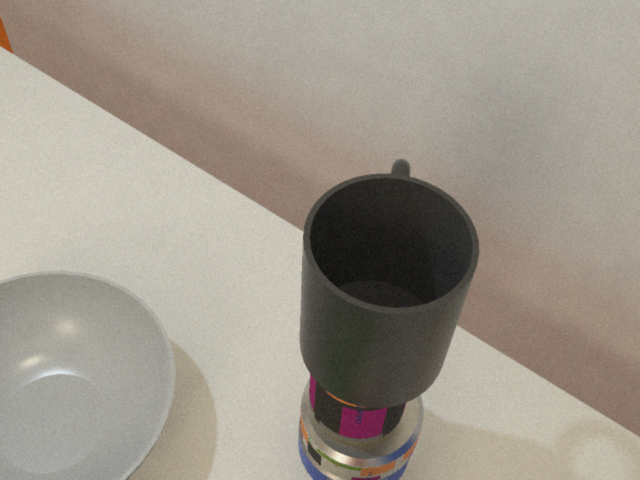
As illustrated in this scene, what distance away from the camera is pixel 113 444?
0.571 metres

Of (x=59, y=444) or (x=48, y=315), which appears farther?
(x=48, y=315)

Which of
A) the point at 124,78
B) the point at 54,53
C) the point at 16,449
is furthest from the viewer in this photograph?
the point at 54,53

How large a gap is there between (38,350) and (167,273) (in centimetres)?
12.5

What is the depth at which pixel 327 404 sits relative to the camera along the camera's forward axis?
0.483 m

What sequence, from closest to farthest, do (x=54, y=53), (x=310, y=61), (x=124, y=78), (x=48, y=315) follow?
(x=48, y=315)
(x=310, y=61)
(x=124, y=78)
(x=54, y=53)

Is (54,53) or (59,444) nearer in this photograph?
(59,444)

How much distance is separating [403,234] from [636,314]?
1.159 feet

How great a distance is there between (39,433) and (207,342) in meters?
0.144

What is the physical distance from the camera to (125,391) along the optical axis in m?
0.594

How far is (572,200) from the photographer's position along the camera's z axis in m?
0.626

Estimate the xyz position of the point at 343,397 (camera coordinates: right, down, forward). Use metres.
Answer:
(0.012, 0.081, 0.397)

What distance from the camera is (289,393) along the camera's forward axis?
61.1 cm

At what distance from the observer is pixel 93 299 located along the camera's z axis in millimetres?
604

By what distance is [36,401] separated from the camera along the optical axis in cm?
59.2

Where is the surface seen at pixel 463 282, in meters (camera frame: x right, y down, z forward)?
(0.062, 0.018, 0.337)

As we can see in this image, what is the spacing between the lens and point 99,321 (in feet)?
1.999

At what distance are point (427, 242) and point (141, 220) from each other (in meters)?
0.383

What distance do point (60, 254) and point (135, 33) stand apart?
0.302 metres

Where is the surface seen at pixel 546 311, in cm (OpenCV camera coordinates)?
(21.5, 6.8, 73.6)

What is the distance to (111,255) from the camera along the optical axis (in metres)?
0.686

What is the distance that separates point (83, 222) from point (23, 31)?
0.446 m

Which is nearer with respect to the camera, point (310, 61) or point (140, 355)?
point (140, 355)
